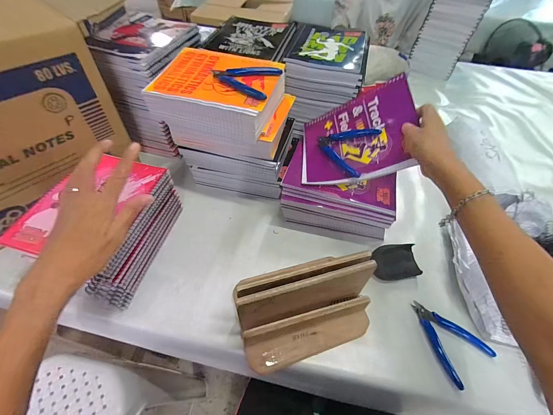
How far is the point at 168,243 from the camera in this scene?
0.505 meters

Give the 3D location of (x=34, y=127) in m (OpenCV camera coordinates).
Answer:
(-0.382, -0.127, 0.425)

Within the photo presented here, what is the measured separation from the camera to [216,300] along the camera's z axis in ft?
1.465

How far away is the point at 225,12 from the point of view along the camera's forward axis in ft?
3.969

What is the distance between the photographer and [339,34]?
589 millimetres

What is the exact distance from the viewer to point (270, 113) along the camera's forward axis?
1.511 feet

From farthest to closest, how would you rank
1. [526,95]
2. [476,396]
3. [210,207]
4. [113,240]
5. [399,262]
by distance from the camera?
[526,95], [210,207], [399,262], [476,396], [113,240]

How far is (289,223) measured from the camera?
54.6 cm

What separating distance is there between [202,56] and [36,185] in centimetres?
37.3

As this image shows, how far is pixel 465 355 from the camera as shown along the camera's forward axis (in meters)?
0.406

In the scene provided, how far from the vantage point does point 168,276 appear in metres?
0.465

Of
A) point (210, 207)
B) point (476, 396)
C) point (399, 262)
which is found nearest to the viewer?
point (476, 396)

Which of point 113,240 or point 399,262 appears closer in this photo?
point 113,240

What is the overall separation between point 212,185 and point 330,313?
1.177 ft

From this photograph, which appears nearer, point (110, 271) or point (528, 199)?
point (110, 271)

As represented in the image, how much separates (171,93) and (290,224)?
0.315 meters

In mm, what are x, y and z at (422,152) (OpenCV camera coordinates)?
(190, -71, 351)

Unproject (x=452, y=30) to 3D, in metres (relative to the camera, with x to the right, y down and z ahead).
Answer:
(0.551, -0.554, 0.840)

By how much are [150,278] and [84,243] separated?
0.199m

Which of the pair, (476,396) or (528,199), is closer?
(476,396)

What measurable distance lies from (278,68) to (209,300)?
0.415 metres

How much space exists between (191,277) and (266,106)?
0.317 meters

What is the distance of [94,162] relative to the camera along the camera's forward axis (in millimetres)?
309
